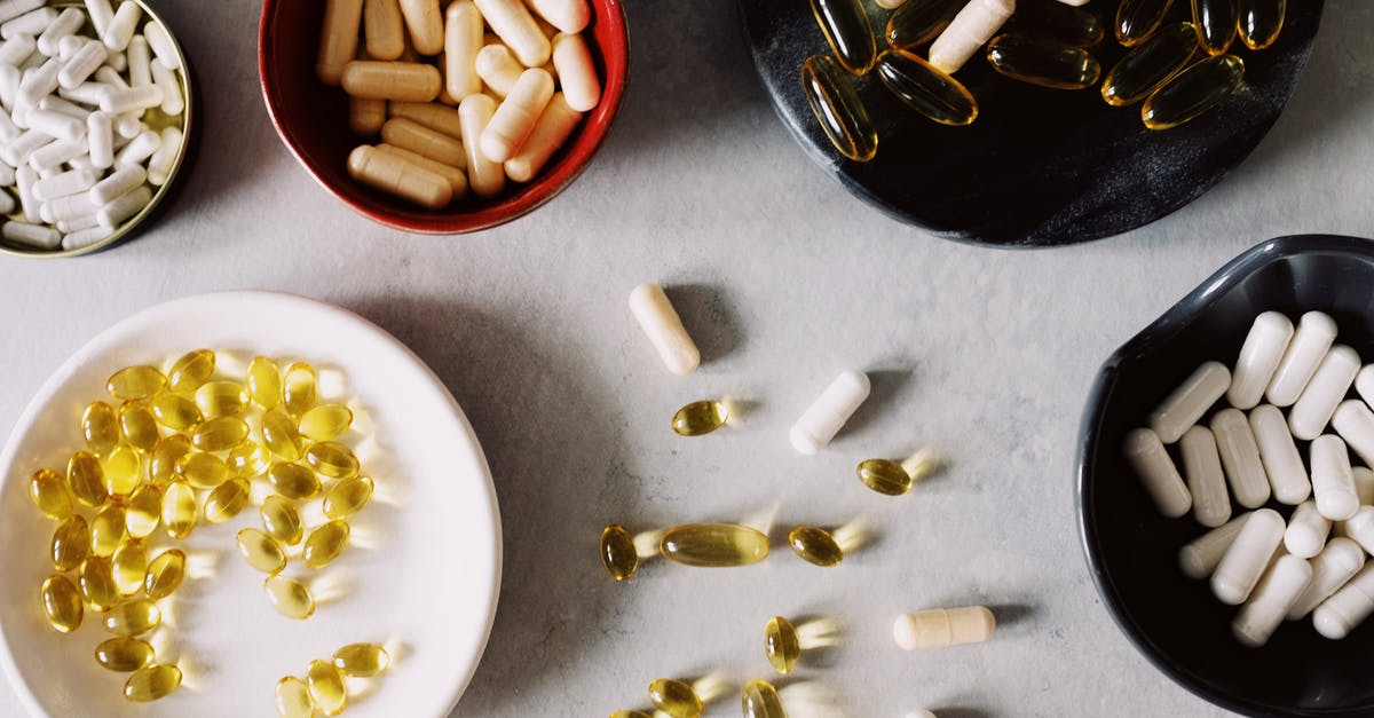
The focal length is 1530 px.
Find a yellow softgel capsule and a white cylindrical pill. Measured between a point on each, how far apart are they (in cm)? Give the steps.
Yellow softgel capsule: pixel (713, 545), depth ≈ 32.7 cm
White cylindrical pill: pixel (942, 628), depth ≈ 32.8 cm
Difference across the image ≈ 5.2 cm
Depth difference = 32.8 − 32.7 = 0.1 cm
Straight-line distance = √(difference across the image² + depth difference²) = √(5.2² + 0.1²) = 5.2 cm
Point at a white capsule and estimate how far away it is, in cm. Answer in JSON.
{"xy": [1205, 478], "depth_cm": 32.4}
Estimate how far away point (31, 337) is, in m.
0.34
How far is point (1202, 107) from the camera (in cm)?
30.8
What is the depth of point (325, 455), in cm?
31.8
